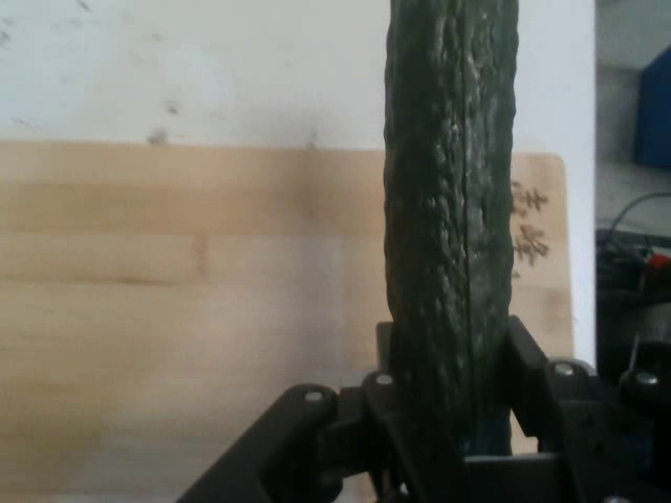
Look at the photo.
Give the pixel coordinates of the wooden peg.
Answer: I'd need a view that shows the wooden peg, and this one doesn't.
Point to the cucumber.
Answer: 451,209
